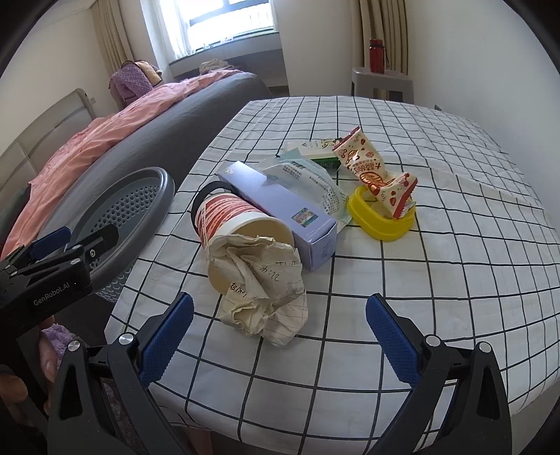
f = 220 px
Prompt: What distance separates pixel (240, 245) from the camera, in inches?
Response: Approx. 5.3 in

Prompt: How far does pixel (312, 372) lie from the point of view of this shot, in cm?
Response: Approx. 13.1 cm

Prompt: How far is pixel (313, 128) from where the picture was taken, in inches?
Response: Approx. 14.6 in

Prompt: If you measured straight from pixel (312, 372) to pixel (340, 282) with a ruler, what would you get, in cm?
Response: Approx. 7.9 cm

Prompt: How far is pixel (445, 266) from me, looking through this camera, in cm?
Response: Approx. 16.2 cm

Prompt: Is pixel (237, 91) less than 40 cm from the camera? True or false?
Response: False

